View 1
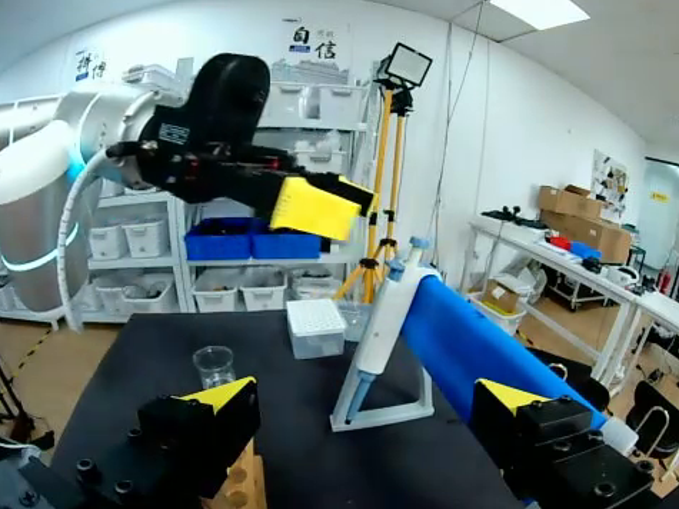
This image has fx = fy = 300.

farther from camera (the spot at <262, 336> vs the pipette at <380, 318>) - The spot at <262, 336>
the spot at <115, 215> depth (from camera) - 75.3 inches
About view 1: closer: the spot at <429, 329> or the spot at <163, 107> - The spot at <163, 107>
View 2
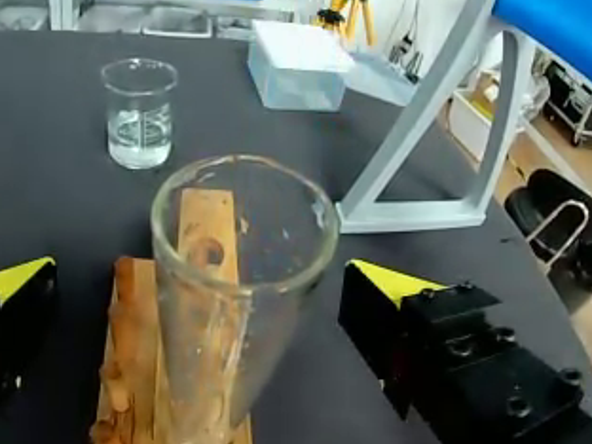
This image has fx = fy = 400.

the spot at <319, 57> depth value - 17.4 inches
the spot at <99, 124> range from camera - 14.4 inches
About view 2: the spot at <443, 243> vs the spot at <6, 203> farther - The spot at <443, 243>
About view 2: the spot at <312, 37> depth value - 19.1 inches
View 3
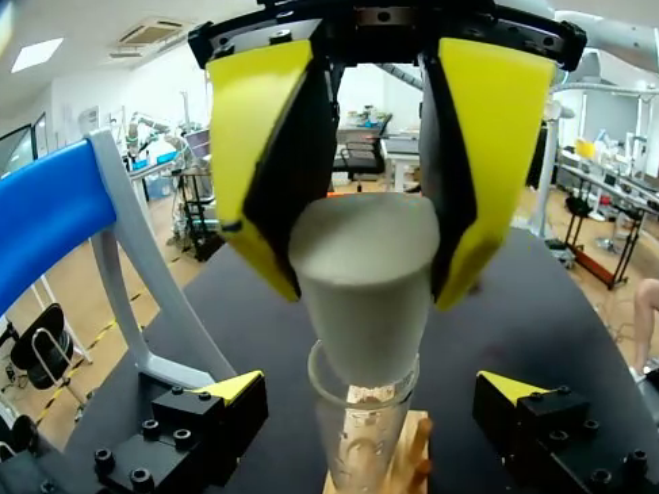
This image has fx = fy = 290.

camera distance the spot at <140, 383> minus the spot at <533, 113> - 8.3 inches
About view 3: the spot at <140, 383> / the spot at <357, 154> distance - 108.6 inches
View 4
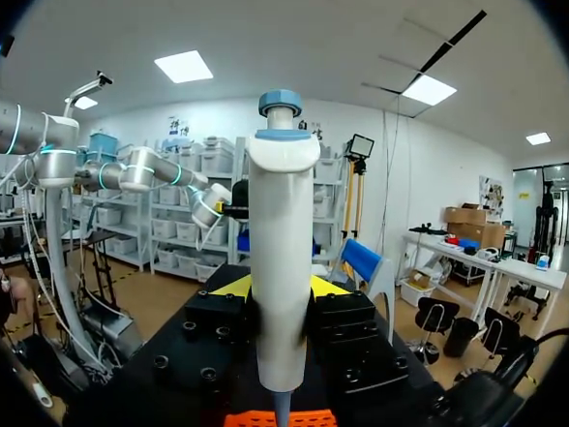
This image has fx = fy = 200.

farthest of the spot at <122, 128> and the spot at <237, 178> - The spot at <122, 128>
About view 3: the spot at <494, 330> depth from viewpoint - 12.3 inches
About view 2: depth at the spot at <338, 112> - 19.1 inches
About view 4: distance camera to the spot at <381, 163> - 105.8 inches
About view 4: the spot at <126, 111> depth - 104.4 inches
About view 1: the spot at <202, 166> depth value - 7.0 inches
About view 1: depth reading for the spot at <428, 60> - 56.3 inches
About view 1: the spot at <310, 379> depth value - 19.9 inches
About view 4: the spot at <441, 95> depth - 67.9 inches
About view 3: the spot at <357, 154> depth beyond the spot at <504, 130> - 106.1 inches
